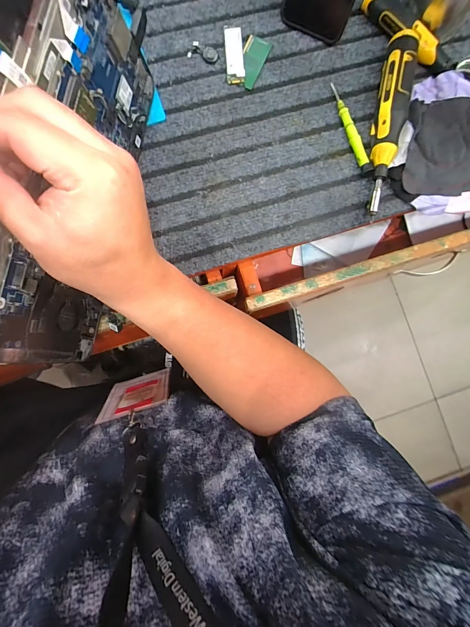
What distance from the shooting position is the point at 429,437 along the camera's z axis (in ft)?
3.654

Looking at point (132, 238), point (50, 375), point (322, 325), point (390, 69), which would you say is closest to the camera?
point (132, 238)

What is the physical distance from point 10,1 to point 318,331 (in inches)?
49.39

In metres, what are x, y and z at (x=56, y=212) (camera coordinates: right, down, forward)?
(-0.101, -0.057, 0.175)

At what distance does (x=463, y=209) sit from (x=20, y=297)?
49.2cm

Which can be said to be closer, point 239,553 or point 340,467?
point 239,553

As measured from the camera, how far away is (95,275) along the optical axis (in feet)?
0.658

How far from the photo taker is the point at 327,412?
0.998 feet

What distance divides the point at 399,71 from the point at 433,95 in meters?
0.070

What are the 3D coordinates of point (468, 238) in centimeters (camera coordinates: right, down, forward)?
(29.5, -9.5, 39.1)

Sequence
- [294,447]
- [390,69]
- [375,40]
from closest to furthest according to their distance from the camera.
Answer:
[294,447] < [390,69] < [375,40]

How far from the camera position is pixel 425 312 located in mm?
1096

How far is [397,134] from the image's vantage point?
1.213 feet

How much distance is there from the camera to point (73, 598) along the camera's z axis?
0.221 meters

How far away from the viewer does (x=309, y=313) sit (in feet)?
4.404

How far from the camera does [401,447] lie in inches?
46.04

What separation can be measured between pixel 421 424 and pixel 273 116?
1.164 m

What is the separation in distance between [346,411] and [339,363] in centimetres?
100.9

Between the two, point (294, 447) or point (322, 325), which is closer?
point (294, 447)

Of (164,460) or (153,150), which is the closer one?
(164,460)

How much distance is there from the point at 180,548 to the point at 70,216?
25.0 cm

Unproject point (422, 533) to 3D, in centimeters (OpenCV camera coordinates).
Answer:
(13.0, 15.3, 21.5)

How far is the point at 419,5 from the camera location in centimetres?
38.7
